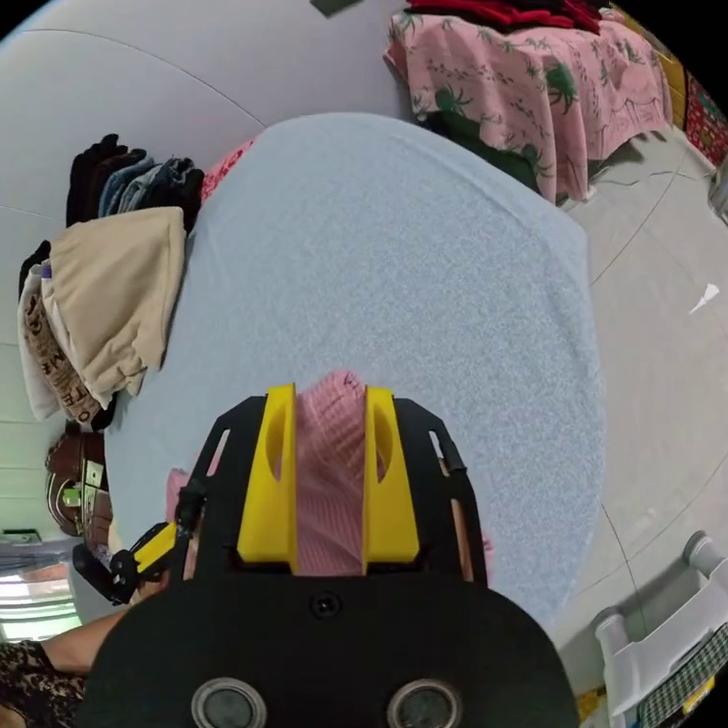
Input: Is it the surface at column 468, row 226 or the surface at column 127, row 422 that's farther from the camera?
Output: It would be the surface at column 127, row 422.
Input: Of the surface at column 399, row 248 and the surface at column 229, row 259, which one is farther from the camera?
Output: The surface at column 229, row 259, it's more distant.
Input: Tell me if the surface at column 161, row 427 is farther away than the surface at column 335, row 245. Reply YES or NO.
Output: YES
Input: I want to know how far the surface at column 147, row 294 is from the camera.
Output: About 413 mm from the camera.
